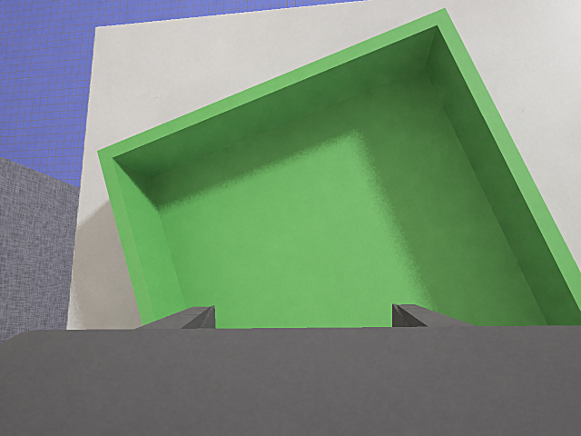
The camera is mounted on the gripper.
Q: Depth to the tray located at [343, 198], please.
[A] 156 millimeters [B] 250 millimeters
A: B
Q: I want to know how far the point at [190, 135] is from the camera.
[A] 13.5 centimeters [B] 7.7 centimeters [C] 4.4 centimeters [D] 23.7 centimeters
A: D
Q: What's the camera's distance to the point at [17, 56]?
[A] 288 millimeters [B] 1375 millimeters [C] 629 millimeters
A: B
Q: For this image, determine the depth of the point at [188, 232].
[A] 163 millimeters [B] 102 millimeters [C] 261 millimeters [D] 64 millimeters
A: C
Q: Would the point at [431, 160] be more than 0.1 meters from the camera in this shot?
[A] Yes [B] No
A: A
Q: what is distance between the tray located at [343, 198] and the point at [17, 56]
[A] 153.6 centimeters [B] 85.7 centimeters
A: A
